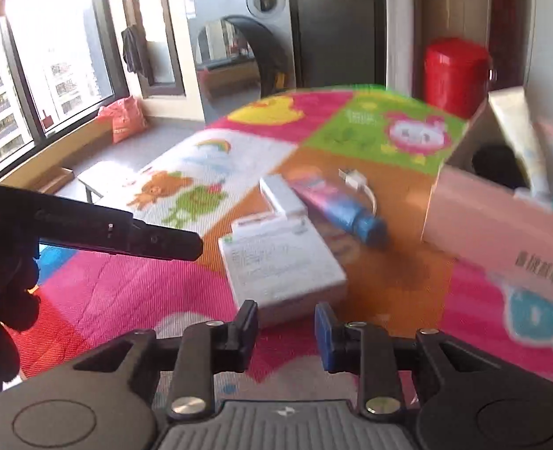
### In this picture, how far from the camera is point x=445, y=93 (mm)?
977 mm

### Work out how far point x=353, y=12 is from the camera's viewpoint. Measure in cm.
100.5 cm

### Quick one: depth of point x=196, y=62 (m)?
1.506 m

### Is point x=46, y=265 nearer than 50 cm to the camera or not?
yes

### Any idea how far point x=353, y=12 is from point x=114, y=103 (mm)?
1587 mm

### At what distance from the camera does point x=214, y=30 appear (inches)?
51.1 in

